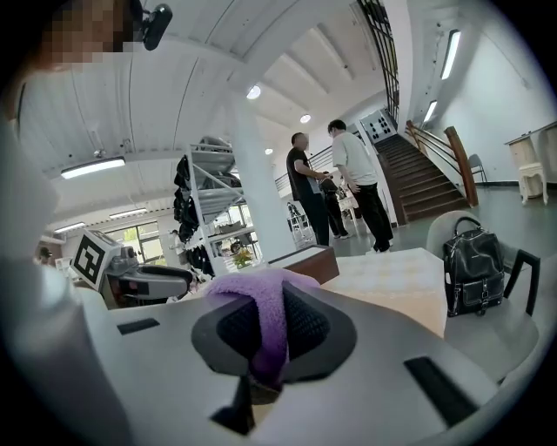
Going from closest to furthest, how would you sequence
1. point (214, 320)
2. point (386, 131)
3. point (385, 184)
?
1. point (214, 320)
2. point (385, 184)
3. point (386, 131)

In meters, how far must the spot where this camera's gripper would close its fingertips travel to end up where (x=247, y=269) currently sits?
0.536

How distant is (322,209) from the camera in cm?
146.5

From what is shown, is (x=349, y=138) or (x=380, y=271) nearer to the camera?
(x=380, y=271)

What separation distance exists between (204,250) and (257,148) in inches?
41.16

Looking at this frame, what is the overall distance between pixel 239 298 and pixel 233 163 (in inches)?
67.36

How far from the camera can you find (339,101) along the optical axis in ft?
14.475

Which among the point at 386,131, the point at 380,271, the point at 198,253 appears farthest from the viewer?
the point at 386,131

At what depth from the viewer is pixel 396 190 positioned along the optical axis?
5.785ft

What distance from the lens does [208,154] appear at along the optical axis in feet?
3.862

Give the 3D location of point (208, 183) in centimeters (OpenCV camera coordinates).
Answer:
(-71.6, -35.4, 123.6)

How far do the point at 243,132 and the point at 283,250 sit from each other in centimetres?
118.7

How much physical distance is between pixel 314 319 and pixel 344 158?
1478 millimetres

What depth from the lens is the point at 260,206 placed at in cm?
111.7

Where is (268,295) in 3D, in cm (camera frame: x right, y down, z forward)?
(-0.7, 5.1, 8.0)

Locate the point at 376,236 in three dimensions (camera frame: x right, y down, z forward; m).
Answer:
(1.054, 0.200, 1.227)

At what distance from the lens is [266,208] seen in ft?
3.740

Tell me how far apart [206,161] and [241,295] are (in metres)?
1.569

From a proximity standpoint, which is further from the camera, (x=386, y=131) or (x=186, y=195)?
(x=386, y=131)

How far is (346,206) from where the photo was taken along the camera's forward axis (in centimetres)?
269.6

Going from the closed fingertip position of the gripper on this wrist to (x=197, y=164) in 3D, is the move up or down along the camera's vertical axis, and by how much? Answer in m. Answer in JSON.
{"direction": "up", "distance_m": 0.636}

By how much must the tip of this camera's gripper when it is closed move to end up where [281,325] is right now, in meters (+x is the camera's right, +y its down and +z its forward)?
(0.009, 0.024, -0.027)

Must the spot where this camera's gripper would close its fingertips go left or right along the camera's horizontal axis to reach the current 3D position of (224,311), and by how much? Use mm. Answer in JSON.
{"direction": "left", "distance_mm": 21}

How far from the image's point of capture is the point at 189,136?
1866 millimetres

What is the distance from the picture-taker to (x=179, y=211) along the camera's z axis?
73.40 inches

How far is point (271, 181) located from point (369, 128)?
698.5cm
